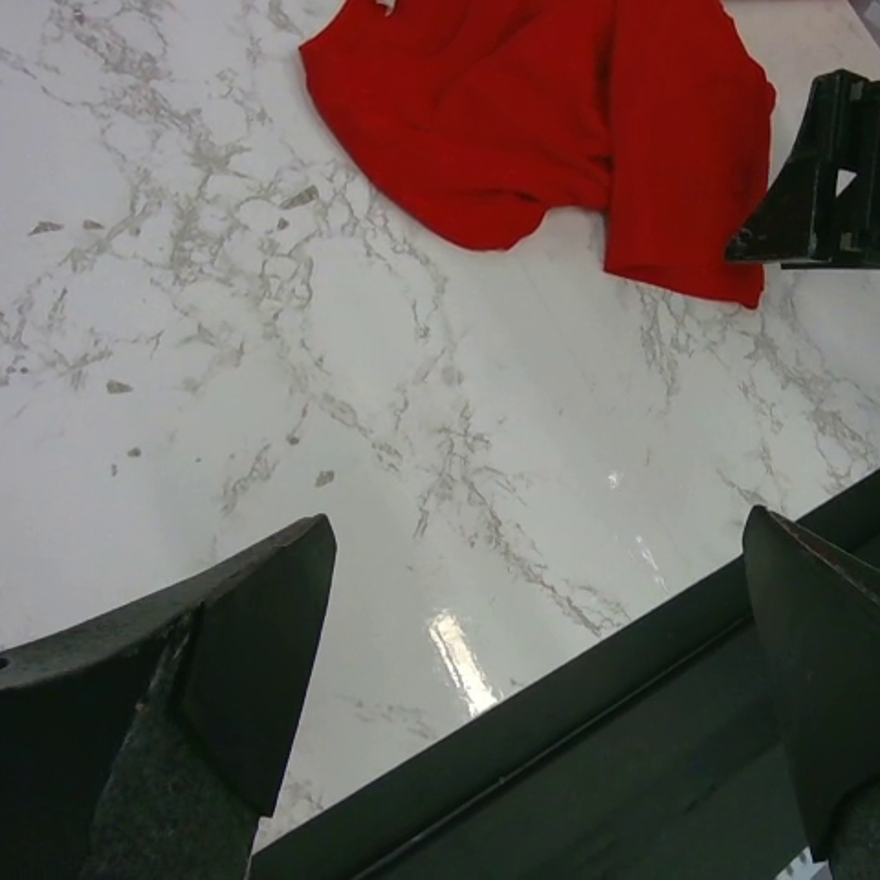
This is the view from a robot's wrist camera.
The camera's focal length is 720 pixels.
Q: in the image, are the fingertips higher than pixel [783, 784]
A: Yes.
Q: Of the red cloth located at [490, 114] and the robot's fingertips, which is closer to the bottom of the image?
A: The robot's fingertips are nearer the bottom of the image than the red cloth located at [490, 114].
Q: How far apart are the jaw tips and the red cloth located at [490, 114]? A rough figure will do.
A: 15 inches, roughly.
